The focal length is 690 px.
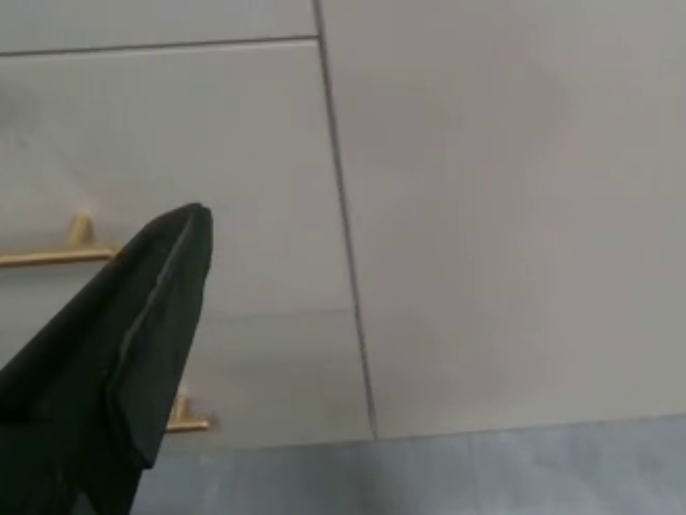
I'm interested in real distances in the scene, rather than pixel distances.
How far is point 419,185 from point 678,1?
0.183m

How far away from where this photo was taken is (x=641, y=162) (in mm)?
422

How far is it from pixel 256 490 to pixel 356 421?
0.172m

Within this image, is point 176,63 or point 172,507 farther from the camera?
point 172,507

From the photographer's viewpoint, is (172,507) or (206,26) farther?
(172,507)

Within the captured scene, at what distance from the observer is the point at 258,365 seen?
621 millimetres

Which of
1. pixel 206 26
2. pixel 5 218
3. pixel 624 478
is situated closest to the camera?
pixel 206 26

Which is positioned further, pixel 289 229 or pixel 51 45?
pixel 289 229

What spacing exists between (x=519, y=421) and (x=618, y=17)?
497mm

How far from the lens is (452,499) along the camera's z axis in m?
0.764

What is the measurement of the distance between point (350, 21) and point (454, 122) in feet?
0.295

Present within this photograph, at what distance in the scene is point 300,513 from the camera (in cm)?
77.8

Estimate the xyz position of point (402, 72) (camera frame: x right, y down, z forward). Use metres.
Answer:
(0.033, -0.100, 0.366)

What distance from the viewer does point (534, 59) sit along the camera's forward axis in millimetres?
358

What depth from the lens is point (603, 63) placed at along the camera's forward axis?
14.18 inches

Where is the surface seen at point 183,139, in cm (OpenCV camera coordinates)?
(-9.0, -6.8, 40.1)

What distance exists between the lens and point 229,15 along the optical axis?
338 mm

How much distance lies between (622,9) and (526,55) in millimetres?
54

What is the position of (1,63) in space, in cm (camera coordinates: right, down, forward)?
(-17.0, -9.8, 36.1)

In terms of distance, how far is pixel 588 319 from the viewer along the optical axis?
22.47 inches

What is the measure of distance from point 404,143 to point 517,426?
1.444 feet

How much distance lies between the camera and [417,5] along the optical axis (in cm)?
33.3

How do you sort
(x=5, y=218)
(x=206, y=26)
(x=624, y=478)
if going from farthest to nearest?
(x=624, y=478)
(x=5, y=218)
(x=206, y=26)
